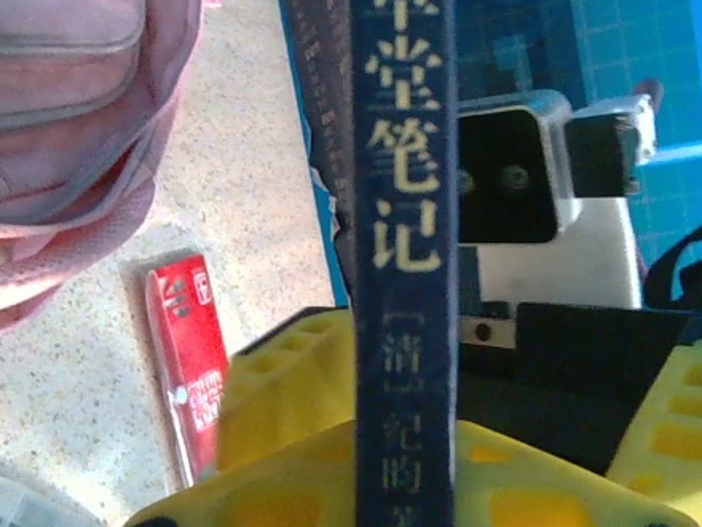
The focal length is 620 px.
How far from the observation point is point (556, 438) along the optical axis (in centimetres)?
17.4

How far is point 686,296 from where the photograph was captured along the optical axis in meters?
0.22

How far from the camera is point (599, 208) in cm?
17.7

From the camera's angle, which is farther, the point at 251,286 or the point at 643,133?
the point at 251,286

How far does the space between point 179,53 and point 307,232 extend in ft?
1.00

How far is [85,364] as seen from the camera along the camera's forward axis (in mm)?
378

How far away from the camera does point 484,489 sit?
0.230 ft

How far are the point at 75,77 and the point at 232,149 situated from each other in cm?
23.0

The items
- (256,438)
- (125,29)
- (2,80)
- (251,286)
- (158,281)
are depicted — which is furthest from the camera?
(251,286)

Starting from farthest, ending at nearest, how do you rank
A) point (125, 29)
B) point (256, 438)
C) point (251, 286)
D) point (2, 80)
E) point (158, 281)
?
point (251, 286), point (158, 281), point (125, 29), point (2, 80), point (256, 438)

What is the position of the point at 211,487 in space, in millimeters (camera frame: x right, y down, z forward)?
(-15, 25, 72)

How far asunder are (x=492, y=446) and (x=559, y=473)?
0.01 meters

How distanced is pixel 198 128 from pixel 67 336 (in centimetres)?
20.7

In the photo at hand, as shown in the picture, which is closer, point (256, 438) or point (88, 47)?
point (256, 438)

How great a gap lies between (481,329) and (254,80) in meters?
0.46

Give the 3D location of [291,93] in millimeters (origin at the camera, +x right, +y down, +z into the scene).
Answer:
(-63, -182, 660)

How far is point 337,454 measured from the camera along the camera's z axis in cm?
8.0

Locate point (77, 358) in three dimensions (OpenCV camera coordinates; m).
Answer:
(-0.157, 0.054, 0.374)

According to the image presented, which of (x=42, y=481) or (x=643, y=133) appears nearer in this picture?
(x=643, y=133)

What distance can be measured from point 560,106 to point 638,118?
0.92 inches

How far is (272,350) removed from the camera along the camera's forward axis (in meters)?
0.18

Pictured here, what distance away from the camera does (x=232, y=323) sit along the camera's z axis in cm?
51.6

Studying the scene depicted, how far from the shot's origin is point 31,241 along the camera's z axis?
0.27 meters
